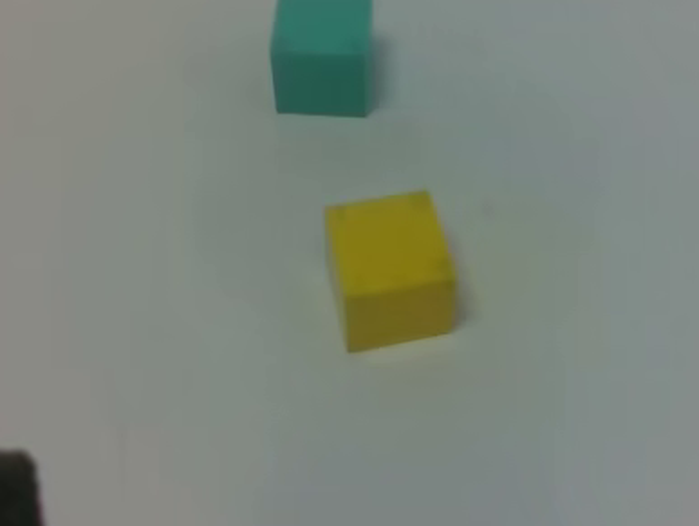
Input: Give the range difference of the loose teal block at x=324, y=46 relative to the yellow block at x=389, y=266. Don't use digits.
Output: seventy-two millimetres
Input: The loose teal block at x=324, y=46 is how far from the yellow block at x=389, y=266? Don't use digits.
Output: one hundred twenty-one millimetres
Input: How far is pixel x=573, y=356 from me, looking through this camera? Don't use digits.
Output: four hundred eighteen millimetres
